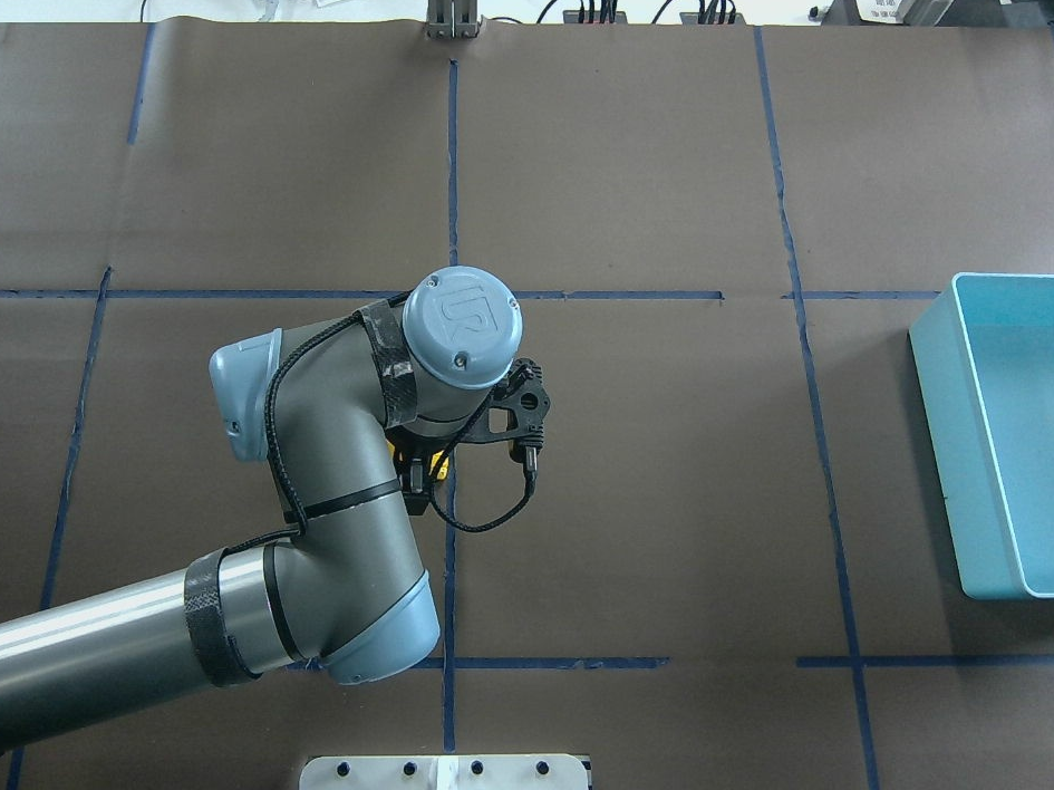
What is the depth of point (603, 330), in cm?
88.9
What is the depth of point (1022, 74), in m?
1.021
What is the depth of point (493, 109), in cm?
98.9
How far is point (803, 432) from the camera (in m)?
0.847
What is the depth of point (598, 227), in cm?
93.4
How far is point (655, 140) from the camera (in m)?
0.977
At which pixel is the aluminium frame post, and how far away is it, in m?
(440, 6), 0.987 m
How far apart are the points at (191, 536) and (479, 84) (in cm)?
65.5
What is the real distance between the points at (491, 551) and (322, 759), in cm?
24.7
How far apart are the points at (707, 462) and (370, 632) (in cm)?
48.8
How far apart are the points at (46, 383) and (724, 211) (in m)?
0.805
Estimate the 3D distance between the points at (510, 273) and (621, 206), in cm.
16.3
